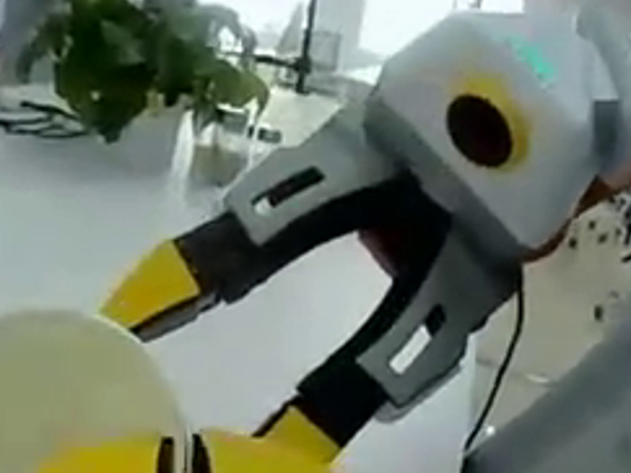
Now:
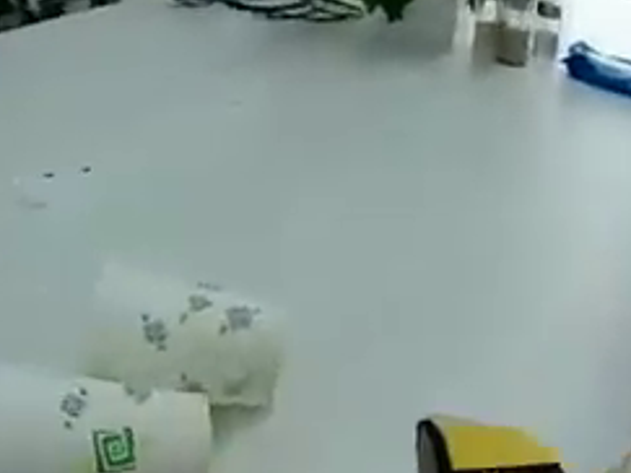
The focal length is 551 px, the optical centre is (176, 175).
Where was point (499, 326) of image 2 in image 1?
hidden
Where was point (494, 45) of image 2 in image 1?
[209, 167]
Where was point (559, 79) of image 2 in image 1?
hidden
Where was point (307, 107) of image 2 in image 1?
[2, 219]
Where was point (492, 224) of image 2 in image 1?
hidden
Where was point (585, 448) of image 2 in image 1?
out of view
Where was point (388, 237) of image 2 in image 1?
hidden
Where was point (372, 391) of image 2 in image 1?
out of view
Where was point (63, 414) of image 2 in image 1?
out of view
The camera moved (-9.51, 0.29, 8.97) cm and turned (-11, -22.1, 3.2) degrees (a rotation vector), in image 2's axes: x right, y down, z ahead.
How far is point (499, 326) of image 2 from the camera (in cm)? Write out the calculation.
In image 1: hidden, so can't triangulate
Estimated depth: about 28.0 cm
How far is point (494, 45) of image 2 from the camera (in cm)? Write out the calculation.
In image 1: (209, 167)
Lens distortion: too large to triangulate
Estimated depth: about 70.7 cm
